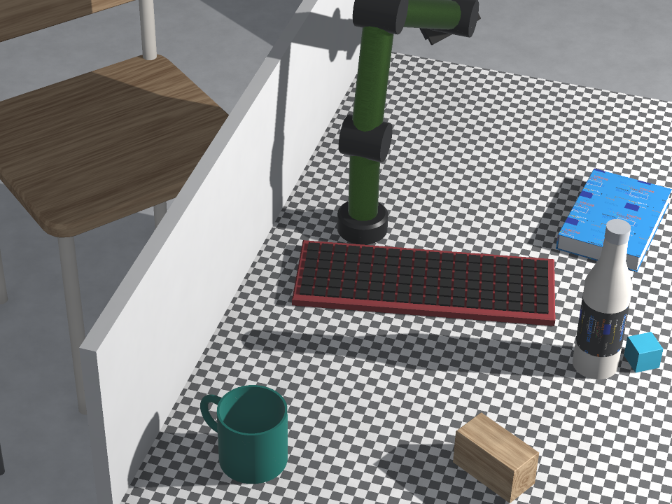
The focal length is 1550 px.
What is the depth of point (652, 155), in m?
2.417
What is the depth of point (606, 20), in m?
4.113
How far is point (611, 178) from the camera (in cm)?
232.2
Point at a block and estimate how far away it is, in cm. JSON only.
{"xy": [495, 457], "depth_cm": 184.0}
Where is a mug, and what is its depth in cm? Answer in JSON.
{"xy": [250, 417], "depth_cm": 191.8}
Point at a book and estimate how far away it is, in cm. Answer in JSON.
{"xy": [609, 204], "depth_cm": 227.2}
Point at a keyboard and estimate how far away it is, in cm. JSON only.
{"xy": [425, 283], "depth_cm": 214.8}
